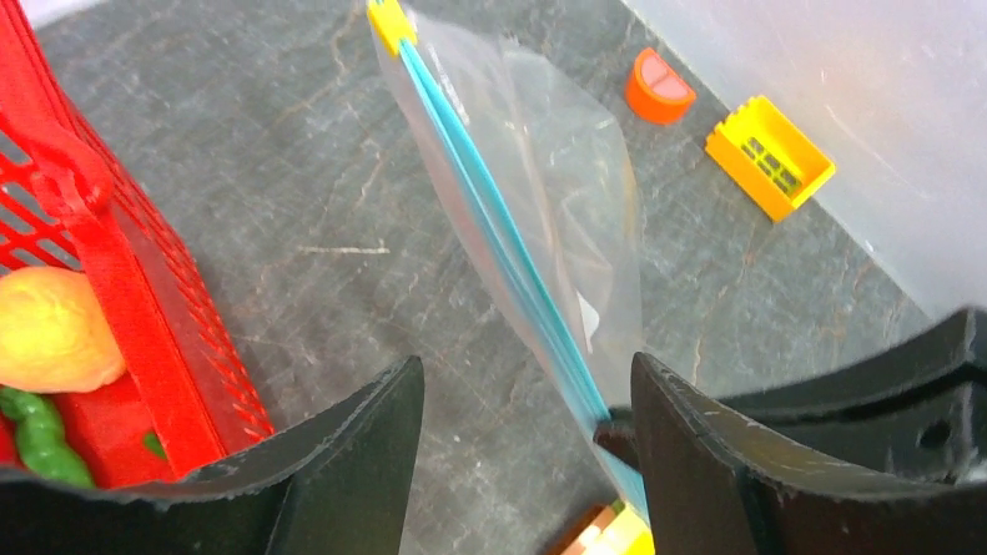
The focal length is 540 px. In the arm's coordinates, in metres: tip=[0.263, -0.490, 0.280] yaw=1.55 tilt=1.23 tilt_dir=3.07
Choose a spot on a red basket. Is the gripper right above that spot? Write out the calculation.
Red basket: at (77, 217)
Spot straight below the gripper: (475, 446)
Error right in the image ≈ -0.138 m
Error up in the image ≈ 0.048 m
Image right, in the arm's axes = (cos(yaw), sin(yaw)) = (cos(1.55), sin(1.55)) = (0.021, 1.000)
Image up, in the arm's axes = (-sin(yaw), cos(yaw)) = (-1.000, 0.021)
Move = error right * image right + error up * image up = -0.138 * (0.021, 1.000) + 0.048 * (-1.000, 0.021) = (-0.051, -0.137) m
Goal = tip + move = (0.263, -0.490) + (-0.051, -0.137) = (0.212, -0.627) m
Length of the move = sqrt((-0.051)^2 + (-0.137)^2) = 0.146 m
Lined up (within 0.02 m)? 0.146 >= 0.02, so no
